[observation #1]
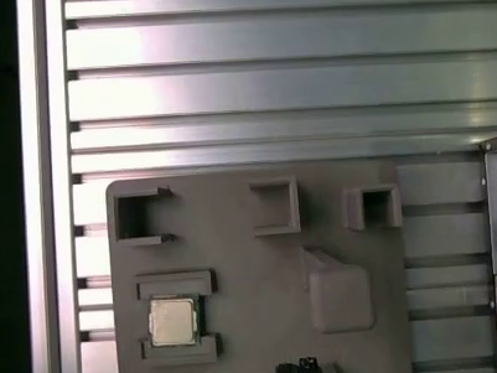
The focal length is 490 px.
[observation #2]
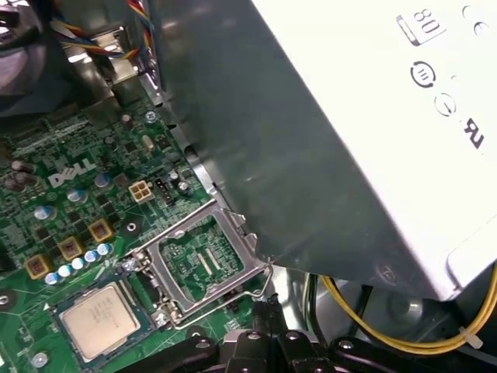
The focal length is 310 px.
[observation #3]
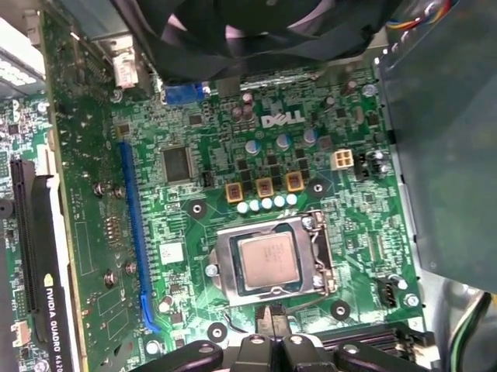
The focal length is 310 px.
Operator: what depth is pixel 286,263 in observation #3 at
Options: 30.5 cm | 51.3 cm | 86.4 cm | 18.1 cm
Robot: 18.1 cm
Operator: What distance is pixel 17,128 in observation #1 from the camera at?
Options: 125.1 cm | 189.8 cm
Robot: 125.1 cm
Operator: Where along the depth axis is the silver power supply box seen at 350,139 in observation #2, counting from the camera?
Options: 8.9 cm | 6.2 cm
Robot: 6.2 cm
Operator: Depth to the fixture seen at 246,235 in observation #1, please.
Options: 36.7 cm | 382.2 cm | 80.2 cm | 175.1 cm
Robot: 36.7 cm
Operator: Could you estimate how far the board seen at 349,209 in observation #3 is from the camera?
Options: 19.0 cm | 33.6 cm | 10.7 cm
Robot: 19.0 cm
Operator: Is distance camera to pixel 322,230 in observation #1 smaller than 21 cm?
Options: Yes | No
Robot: No
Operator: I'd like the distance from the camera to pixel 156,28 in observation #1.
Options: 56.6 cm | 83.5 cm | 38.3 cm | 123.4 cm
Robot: 38.3 cm
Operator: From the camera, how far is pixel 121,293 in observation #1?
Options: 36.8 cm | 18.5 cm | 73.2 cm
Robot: 36.8 cm
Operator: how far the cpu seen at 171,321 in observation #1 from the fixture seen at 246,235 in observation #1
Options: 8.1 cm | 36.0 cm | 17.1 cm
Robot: 8.1 cm
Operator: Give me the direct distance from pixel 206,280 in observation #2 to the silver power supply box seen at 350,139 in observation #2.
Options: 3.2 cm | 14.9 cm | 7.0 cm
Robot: 14.9 cm
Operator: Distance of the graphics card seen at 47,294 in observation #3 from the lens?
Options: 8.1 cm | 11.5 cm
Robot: 11.5 cm
